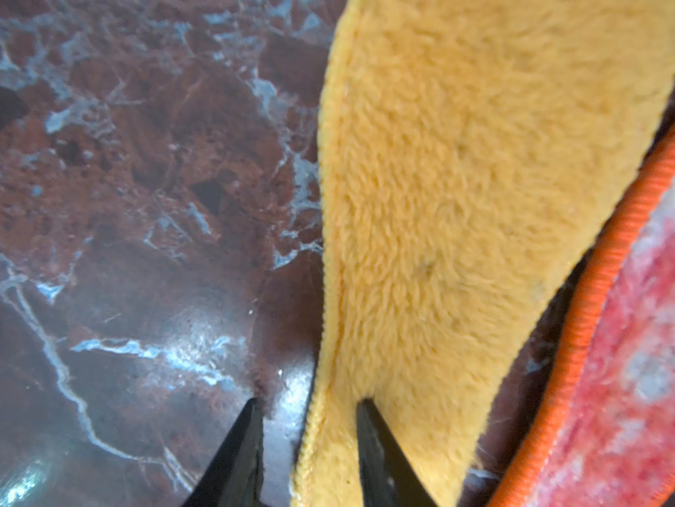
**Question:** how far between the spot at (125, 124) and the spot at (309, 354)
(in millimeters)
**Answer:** 83 millimeters

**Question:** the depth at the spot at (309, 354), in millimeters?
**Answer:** 93 millimeters

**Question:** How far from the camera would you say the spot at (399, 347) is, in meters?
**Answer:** 0.088 meters

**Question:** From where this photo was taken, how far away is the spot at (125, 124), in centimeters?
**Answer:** 7.1 centimeters

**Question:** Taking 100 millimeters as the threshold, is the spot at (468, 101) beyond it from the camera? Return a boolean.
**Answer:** False

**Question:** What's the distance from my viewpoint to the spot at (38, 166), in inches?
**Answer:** 2.8 inches

